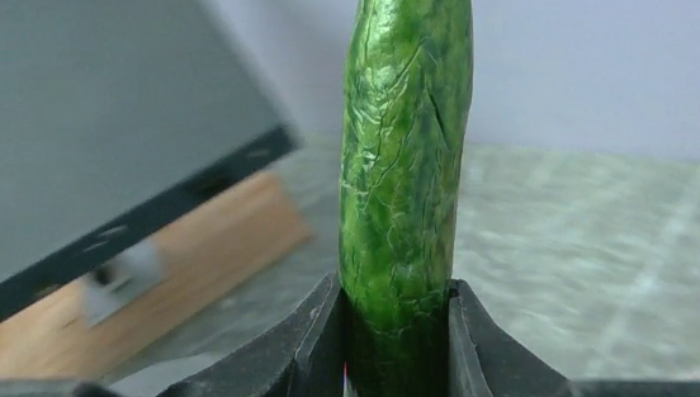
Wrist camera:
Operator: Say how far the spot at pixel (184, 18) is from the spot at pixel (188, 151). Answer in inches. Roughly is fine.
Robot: About 5 in
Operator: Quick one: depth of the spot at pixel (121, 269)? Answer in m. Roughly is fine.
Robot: About 0.70 m
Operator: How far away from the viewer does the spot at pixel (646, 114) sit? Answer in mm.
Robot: About 503 mm
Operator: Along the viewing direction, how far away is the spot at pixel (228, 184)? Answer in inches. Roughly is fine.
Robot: About 17 in
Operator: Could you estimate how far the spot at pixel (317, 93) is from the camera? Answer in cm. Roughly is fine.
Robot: About 72 cm
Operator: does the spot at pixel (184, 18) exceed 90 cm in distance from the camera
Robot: No
